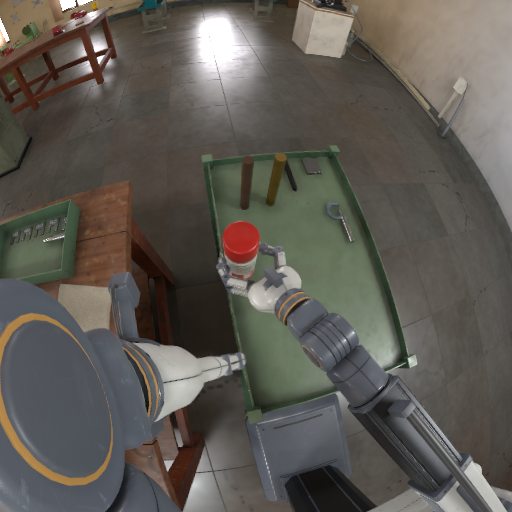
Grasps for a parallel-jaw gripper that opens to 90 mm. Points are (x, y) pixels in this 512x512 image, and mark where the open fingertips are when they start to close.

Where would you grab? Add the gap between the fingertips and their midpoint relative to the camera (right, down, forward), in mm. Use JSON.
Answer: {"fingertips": [[237, 168], [258, 170]], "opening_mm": 45, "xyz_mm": [-18, -184, 507]}

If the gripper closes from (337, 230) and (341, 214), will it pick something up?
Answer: No

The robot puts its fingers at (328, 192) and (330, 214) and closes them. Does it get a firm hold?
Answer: No

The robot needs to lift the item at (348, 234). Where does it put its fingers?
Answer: [[330, 223], [348, 221]]

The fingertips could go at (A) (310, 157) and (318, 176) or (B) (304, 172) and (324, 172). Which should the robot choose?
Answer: B

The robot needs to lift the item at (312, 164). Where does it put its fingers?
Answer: [[301, 170], [320, 163]]

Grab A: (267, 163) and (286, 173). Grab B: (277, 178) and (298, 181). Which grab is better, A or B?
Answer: A

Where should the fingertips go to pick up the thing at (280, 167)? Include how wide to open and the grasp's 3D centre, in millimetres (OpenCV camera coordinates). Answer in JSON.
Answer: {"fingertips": [[268, 164], [288, 168]], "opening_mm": 45, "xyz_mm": [49, -196, 517]}

